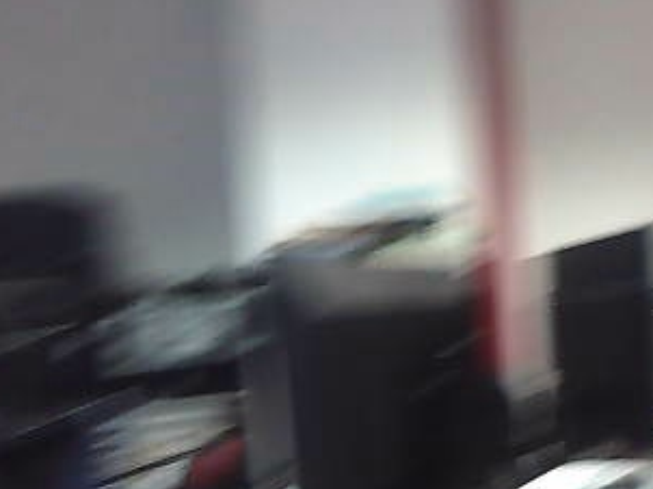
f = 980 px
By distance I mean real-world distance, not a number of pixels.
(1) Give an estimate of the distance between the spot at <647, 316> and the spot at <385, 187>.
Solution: 7.0 ft
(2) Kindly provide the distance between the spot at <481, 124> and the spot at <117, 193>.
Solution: 4.3 ft
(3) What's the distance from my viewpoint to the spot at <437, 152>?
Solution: 11.5 ft
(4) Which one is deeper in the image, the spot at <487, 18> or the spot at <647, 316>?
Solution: the spot at <487, 18>
